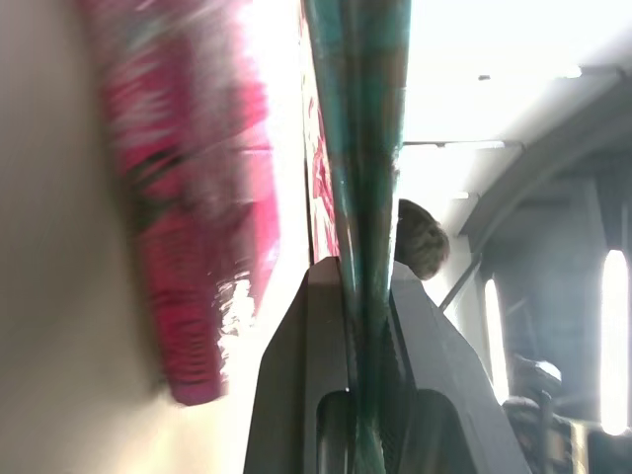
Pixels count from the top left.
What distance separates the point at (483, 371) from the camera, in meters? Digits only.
0.062
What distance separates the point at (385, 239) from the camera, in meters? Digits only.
0.065
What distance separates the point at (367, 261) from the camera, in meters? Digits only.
0.066
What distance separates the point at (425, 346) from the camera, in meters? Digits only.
0.062
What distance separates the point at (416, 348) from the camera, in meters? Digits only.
0.061
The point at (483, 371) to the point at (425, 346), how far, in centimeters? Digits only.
1.1
